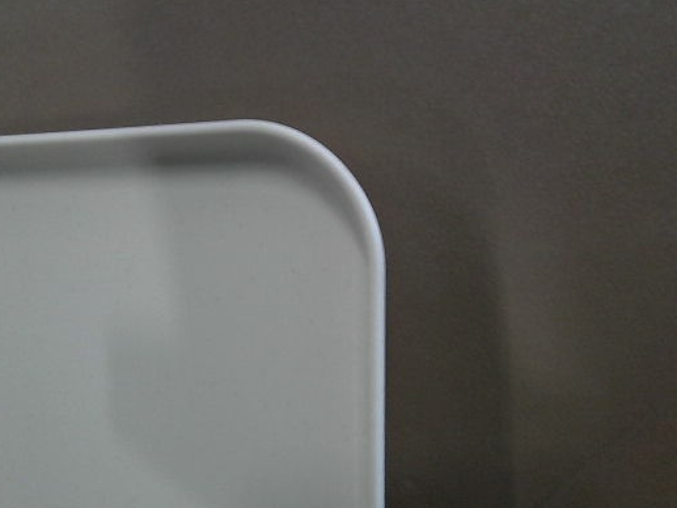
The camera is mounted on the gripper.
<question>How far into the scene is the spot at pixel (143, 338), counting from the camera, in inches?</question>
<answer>Depth: 6.6 inches.</answer>
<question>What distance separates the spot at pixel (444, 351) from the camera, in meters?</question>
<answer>The depth is 0.155 meters.</answer>
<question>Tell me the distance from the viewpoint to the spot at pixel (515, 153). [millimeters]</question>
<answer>148 millimeters, roughly.</answer>
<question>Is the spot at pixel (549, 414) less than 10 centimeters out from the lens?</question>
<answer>no</answer>
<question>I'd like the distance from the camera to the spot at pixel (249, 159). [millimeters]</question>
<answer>161 millimeters or so.</answer>
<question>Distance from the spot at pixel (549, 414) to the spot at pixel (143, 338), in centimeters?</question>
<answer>It's about 11.0 centimeters.</answer>
